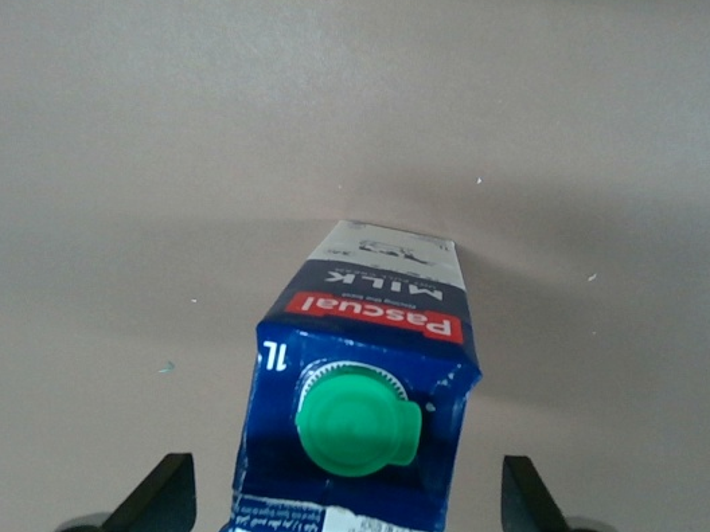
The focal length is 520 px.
In this picture, how far from the camera is point (627,191)?
[1] 62.5 cm
[2] 248.4 cm
[3] 31.3 cm
[4] 124.6 cm
Answer:
[3]
What's the depth of point (599,163) in this frame?
[1] 31.1 cm
[2] 66.5 cm
Answer:
[1]
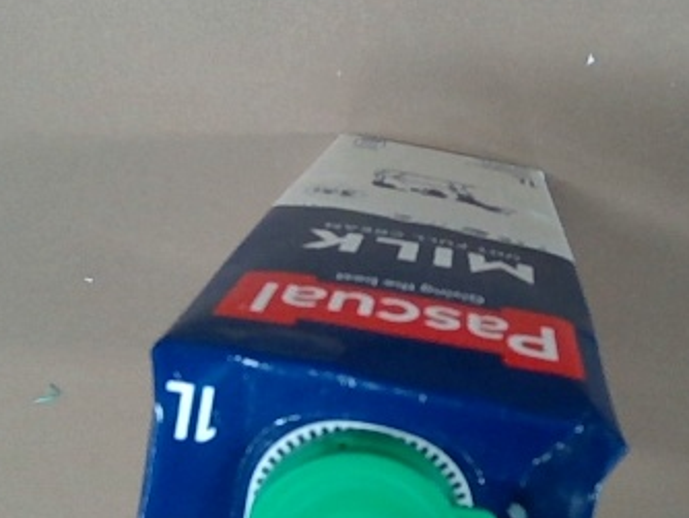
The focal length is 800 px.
In this picture, how far from the camera is point (376,481)?
[1] 10.5 cm
[2] 20.0 cm
[3] 38.1 cm
Answer:
[1]
What's the depth of point (116,461) in this frame?
[1] 6.3 cm
[2] 35.0 cm
[3] 11.1 cm
[4] 19.7 cm
Answer:
[2]
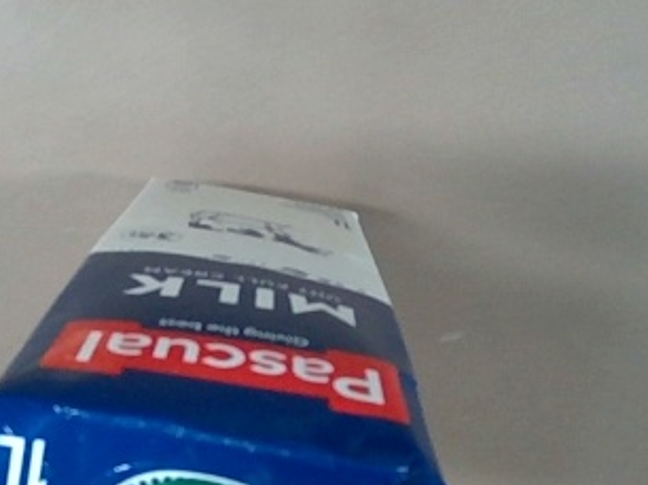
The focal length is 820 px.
In this picture, how far from the camera is point (572,382)?
[1] 36.8 cm
[2] 74.1 cm
[3] 18.3 cm
[4] 149.3 cm
Answer:
[1]
What's the depth of point (289,174) in this frame?
[1] 19.1 cm
[2] 34.6 cm
Answer:
[2]
